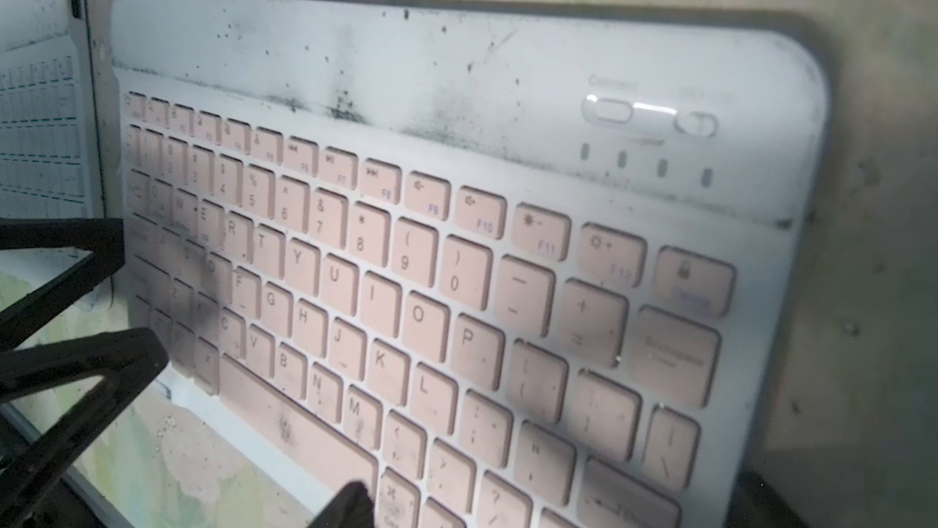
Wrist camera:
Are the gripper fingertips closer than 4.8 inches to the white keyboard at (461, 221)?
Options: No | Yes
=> Yes
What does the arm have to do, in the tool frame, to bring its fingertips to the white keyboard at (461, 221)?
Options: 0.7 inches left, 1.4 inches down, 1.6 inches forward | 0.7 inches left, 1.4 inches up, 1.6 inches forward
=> 0.7 inches left, 1.4 inches up, 1.6 inches forward
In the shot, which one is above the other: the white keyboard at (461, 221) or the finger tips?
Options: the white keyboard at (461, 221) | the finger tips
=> the white keyboard at (461, 221)
